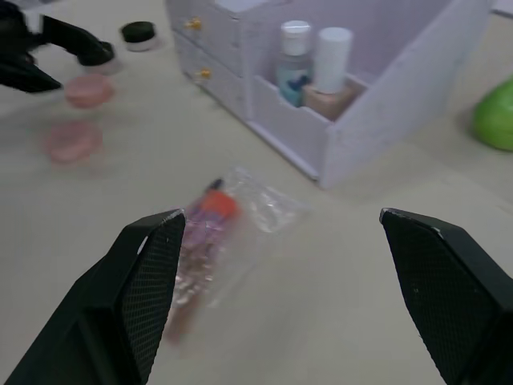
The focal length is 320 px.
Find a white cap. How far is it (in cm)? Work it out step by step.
Pixel: (335, 40)
Opposite edges: (315, 57), (347, 63)
Size in pixels = sqrt((347 - 315)^2 + (63 - 57)^2) = 33 px
Actual size: about 2.5 cm
Distance = focal length * actual size / size in pixels = 320 * 2.5 / 33 = 24.2 cm
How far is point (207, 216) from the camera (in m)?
0.267
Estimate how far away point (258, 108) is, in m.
0.318
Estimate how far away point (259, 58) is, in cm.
29.6
